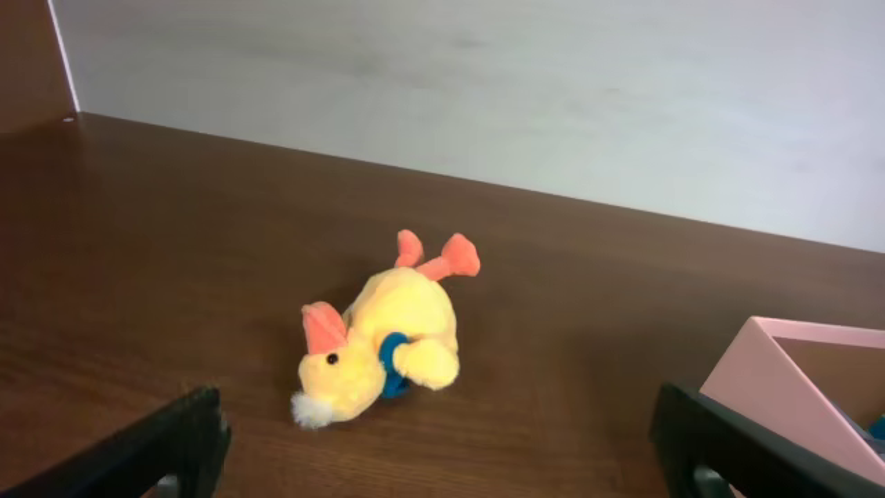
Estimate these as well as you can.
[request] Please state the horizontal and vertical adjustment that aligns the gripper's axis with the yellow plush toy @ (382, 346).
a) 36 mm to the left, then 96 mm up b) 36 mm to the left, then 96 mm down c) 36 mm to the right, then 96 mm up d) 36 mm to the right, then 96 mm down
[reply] b
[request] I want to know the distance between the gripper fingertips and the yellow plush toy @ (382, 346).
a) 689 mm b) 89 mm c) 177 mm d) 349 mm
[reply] c
